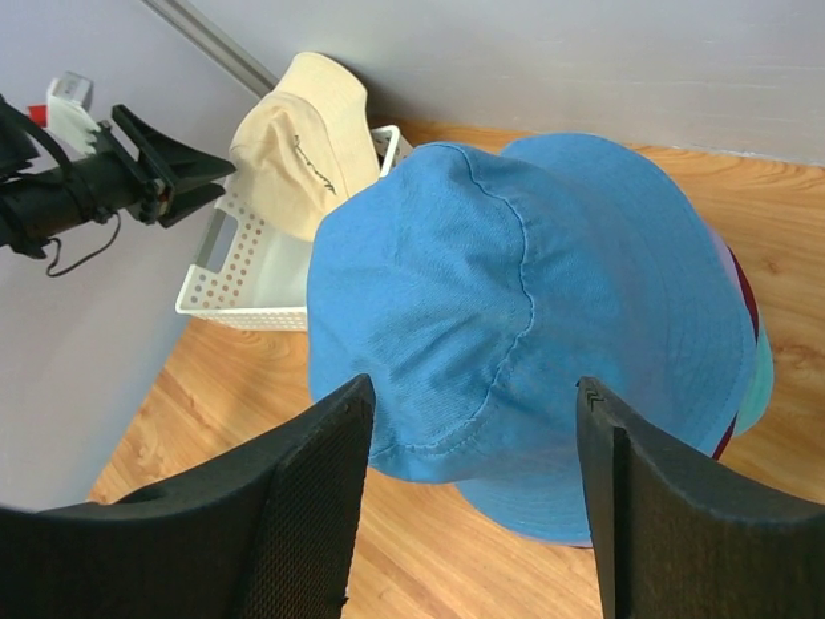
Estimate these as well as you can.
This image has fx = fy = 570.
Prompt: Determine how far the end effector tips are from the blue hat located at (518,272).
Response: 8.2 cm in a straight line.

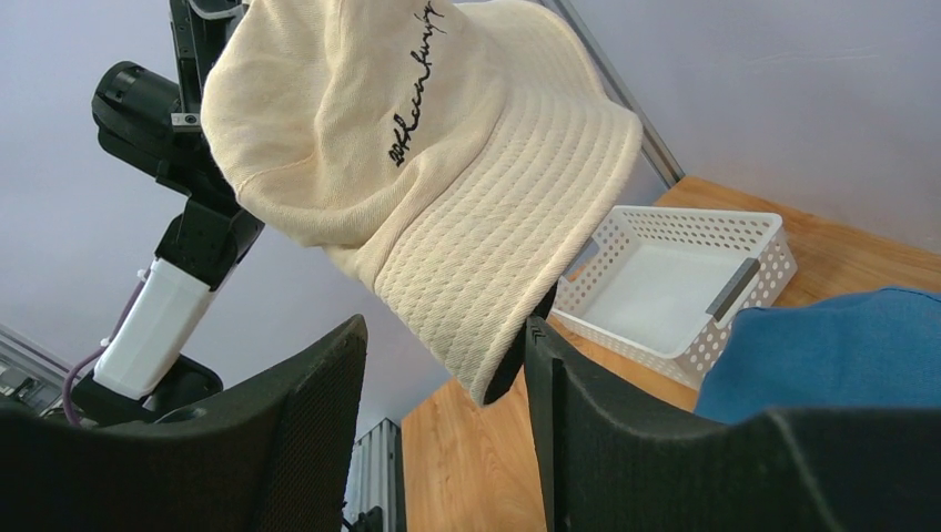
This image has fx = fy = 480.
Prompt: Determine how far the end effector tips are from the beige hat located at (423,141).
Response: 6.2 cm in a straight line.

